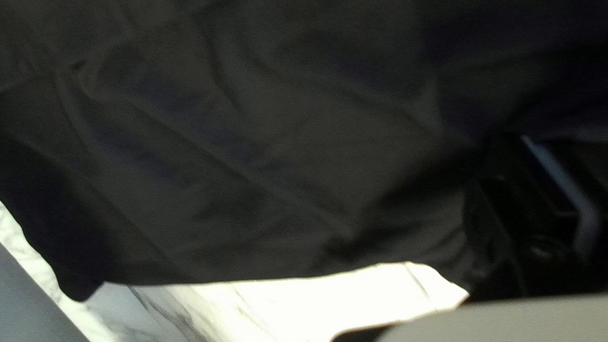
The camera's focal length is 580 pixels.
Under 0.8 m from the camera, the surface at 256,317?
Yes.
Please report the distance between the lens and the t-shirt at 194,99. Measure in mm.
332 mm.
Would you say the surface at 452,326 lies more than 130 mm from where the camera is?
No.
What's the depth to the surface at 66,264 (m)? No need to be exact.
0.52 m.
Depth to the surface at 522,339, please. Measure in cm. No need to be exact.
8 cm.
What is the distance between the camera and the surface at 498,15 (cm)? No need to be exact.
24 cm.
